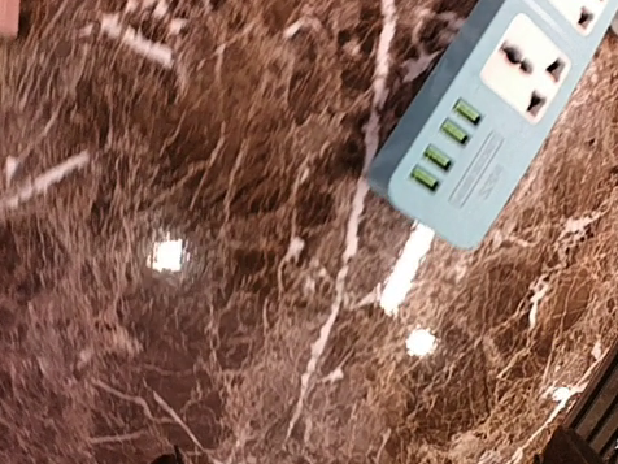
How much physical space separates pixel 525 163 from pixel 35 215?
0.714 feet

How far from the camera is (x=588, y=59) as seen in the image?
6.21 inches

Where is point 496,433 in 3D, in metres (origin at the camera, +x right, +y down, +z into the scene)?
(0.118, 0.128, 0.245)

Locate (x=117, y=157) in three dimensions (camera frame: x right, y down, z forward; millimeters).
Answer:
(-83, -32, 180)

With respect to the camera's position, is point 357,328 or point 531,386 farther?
point 531,386

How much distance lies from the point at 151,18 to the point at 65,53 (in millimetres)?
41

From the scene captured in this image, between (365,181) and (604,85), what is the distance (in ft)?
0.469

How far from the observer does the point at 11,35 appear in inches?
5.98

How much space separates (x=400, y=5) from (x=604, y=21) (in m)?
0.094

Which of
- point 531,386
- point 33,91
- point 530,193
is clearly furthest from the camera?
point 531,386

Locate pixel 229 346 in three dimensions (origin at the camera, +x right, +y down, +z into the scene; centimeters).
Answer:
(-3.9, 5.5, 20.9)

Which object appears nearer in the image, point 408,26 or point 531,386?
point 408,26

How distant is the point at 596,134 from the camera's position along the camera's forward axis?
199 millimetres

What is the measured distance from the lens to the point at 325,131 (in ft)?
0.612

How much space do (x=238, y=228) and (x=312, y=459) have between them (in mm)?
142

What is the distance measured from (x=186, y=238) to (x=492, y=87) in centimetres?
14.3

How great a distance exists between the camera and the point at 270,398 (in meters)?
0.219

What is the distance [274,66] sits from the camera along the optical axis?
177mm

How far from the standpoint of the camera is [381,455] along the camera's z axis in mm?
239

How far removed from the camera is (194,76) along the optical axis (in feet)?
0.572

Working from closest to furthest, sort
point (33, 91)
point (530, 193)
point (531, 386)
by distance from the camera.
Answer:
point (33, 91), point (530, 193), point (531, 386)

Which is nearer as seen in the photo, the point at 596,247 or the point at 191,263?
the point at 191,263

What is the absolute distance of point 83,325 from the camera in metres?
0.198
